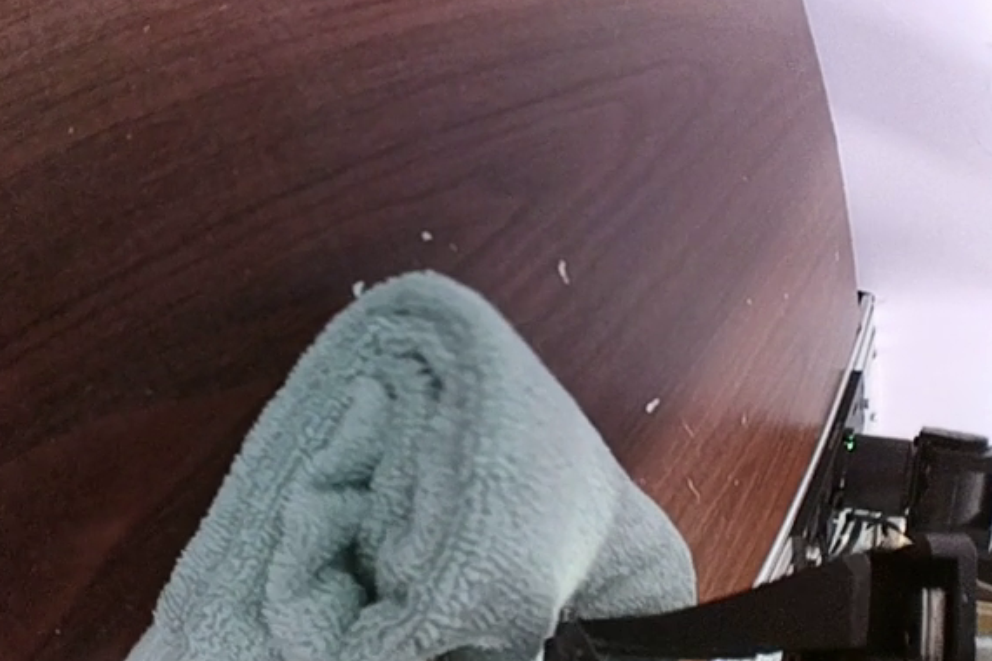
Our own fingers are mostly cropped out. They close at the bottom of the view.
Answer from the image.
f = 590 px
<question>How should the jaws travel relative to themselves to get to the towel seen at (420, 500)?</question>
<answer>left 0.5 inches, up 1.2 inches, forward 0.2 inches</answer>
